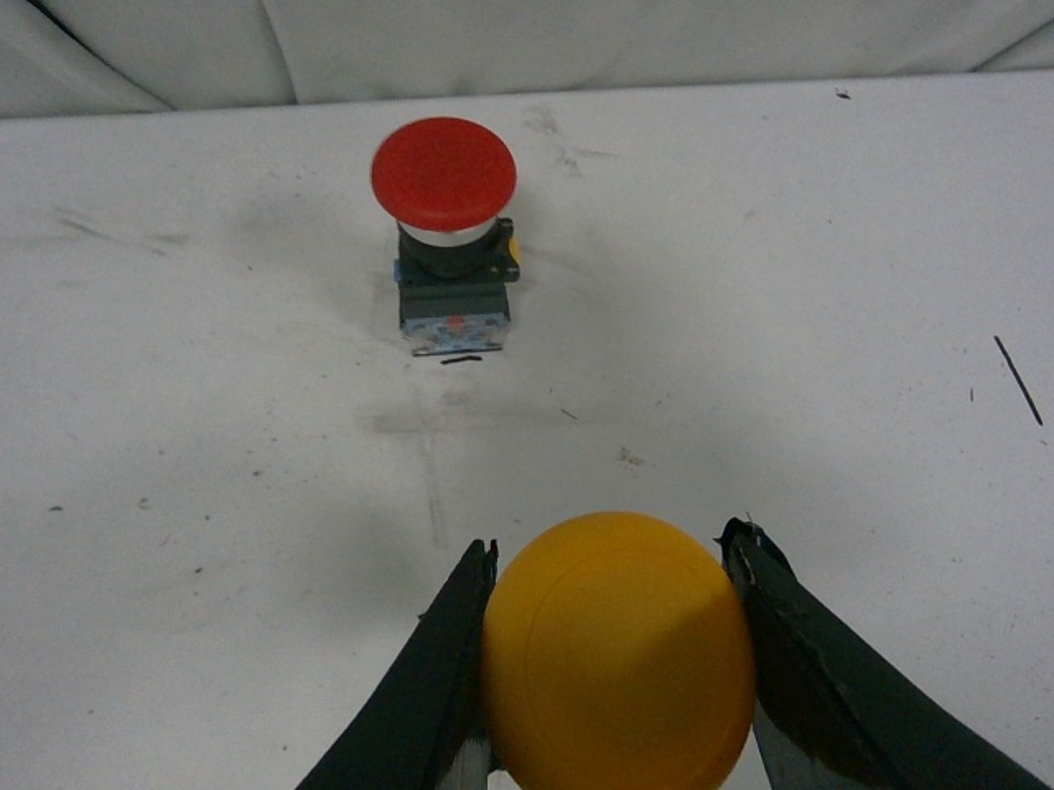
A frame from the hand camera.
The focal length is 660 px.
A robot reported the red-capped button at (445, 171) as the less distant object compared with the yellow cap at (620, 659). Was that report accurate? no
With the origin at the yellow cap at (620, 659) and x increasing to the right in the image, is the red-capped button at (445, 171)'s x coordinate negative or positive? negative
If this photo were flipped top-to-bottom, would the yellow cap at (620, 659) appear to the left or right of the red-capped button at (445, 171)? right
